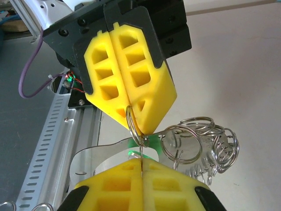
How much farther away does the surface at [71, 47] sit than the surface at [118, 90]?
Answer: 32 mm
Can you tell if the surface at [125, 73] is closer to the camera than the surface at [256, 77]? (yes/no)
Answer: Yes
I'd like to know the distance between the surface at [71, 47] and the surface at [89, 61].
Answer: 36 mm
